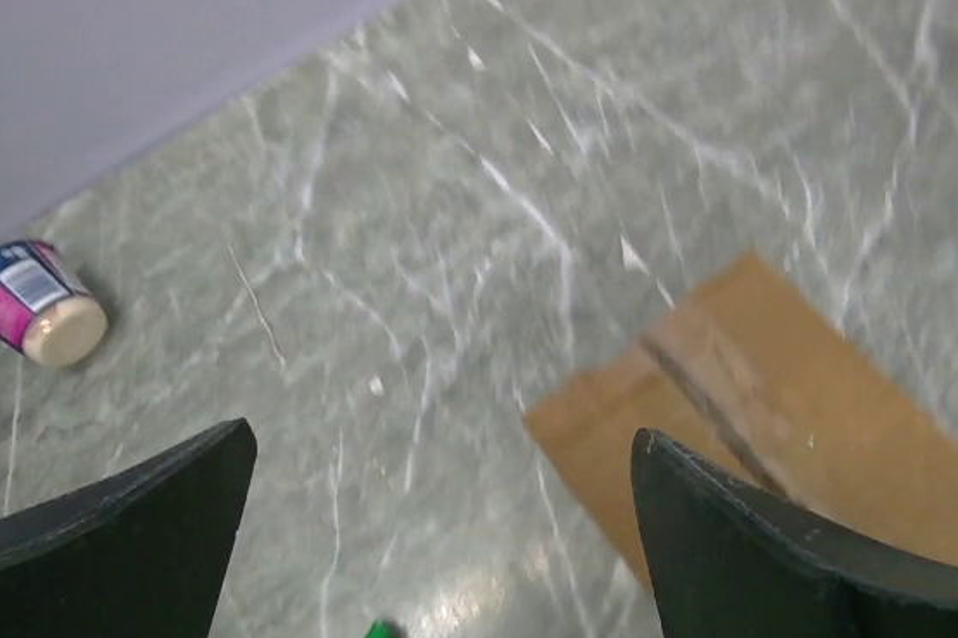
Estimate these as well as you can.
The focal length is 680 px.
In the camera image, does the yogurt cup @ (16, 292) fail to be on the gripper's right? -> yes
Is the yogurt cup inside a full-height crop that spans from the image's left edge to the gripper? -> yes
